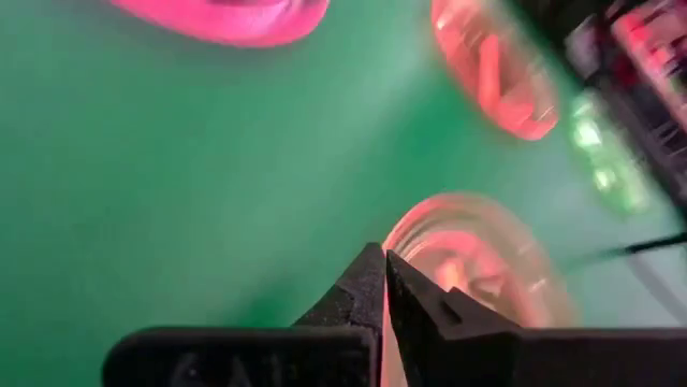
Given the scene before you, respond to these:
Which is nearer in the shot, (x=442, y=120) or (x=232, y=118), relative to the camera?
(x=232, y=118)

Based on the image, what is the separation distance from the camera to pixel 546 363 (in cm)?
3.6

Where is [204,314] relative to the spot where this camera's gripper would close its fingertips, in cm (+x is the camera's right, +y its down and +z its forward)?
(-5.7, 2.0, 0.5)

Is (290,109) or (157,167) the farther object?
(290,109)

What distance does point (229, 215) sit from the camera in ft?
0.432

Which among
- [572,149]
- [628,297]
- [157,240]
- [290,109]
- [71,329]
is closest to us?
[71,329]

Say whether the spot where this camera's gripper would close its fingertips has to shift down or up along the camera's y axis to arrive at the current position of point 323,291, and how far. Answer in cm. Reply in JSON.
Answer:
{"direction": "down", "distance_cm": 2.1}

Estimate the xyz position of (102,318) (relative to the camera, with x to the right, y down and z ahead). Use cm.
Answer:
(-6.9, 3.5, 9.8)

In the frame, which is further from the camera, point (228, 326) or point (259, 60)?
point (259, 60)

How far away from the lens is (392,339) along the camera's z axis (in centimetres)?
14.4

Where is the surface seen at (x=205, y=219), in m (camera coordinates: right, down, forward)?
(-0.051, 0.009, 0.126)

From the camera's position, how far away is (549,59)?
43.6 centimetres

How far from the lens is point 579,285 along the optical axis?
26.6 centimetres

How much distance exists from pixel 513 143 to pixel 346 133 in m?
0.185

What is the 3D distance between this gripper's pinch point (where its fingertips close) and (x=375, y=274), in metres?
0.028

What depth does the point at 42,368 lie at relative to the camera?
0.087 metres

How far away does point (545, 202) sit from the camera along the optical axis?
0.952 ft

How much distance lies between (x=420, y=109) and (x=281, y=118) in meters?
0.110

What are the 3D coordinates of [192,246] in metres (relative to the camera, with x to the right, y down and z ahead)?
(-0.053, 0.018, 0.120)

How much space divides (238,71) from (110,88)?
54 millimetres

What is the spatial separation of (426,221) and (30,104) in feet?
0.567

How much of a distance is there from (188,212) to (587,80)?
1.730 ft

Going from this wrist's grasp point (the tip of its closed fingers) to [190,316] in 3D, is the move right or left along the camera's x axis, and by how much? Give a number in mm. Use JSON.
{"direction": "left", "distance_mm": 60}

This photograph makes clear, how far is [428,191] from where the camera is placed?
0.205 m

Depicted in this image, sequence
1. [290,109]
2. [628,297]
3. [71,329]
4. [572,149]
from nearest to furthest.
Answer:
[71,329] < [290,109] < [628,297] < [572,149]

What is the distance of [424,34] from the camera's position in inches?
11.16

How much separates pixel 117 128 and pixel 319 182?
0.081 meters
